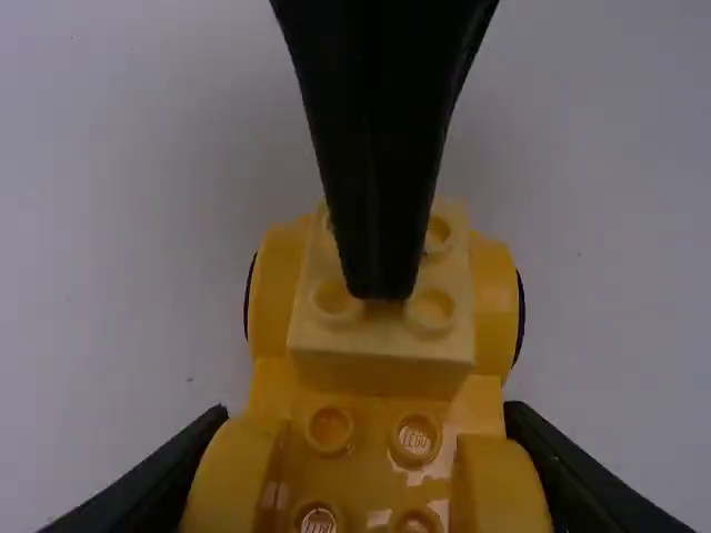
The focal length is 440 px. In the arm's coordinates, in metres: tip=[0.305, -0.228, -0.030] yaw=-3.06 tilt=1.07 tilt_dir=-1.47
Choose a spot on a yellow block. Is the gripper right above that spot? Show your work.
Yellow block: pixel (367, 484)
Spot straight below the gripper: (367, 428)
Gap right in the picture ≈ 0.000 m
Gap up in the picture ≈ -0.013 m
Picture right, in the arm's axes = (cos(yaw), sin(yaw)) = (cos(-3.06), sin(-3.06)) = (-0.997, -0.082)
Picture up, in the arm's axes = (-sin(yaw), cos(yaw)) = (0.082, -0.997)
Move = gap right × picture right + gap up × picture up = 0.000 × (-0.997, -0.082) + (-0.013) × (0.082, -0.997) = (-0.001, 0.013) m
Target = tip + move = (0.305, -0.228) + (-0.001, 0.013) = (0.304, -0.215) m
Length of the move = √((-0.001)² + 0.013²) = 0.013 m
Lined up (within 0.02 m)? 0.013 < 0.02, so yes
